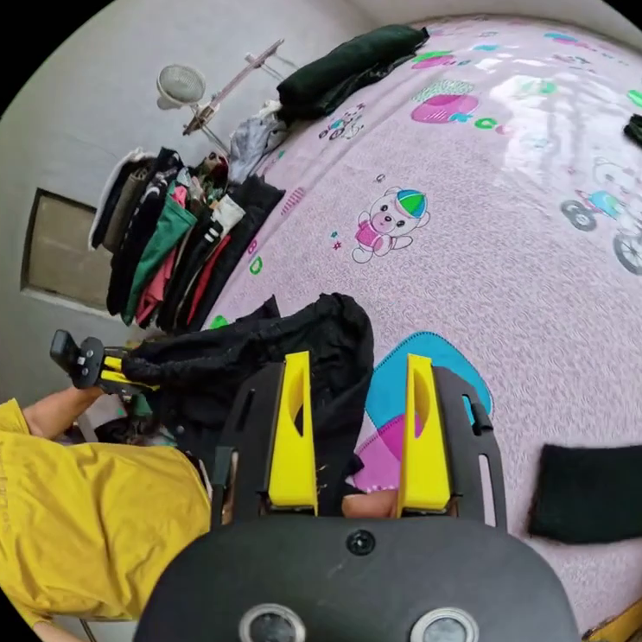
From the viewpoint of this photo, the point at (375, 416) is 30.4 centimetres away.
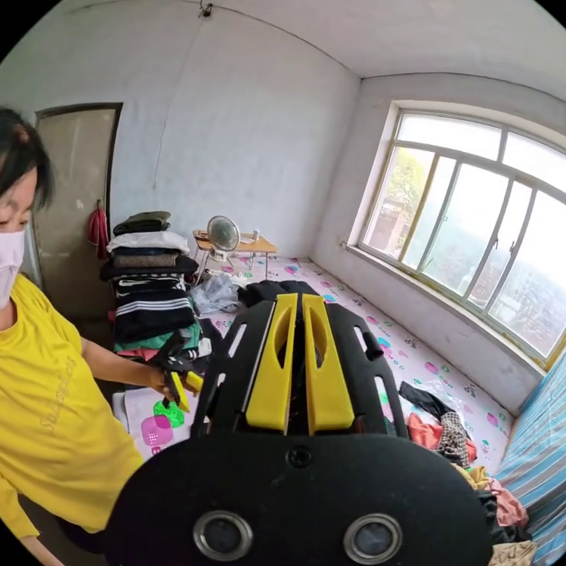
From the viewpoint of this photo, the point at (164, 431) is 75.3 centimetres away.
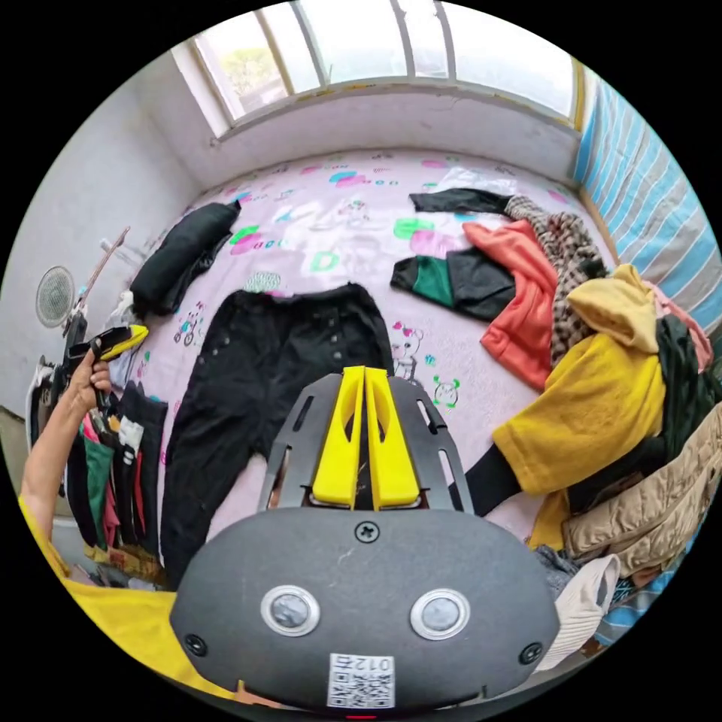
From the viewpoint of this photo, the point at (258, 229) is 82.4 centimetres away.
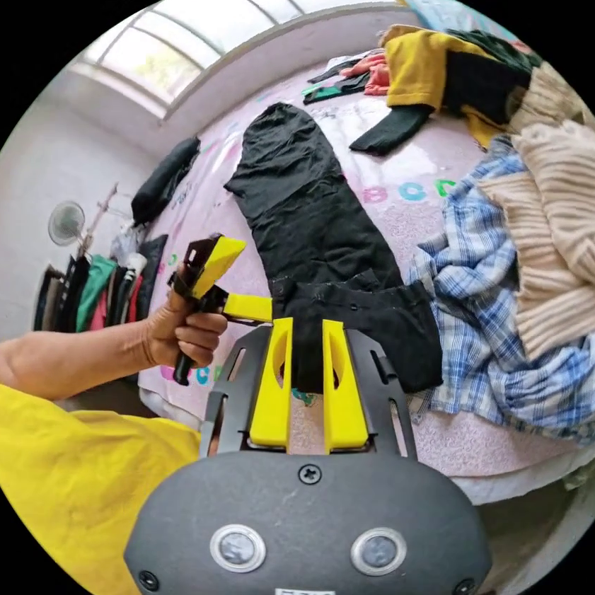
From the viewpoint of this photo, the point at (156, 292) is 67.7 centimetres away.
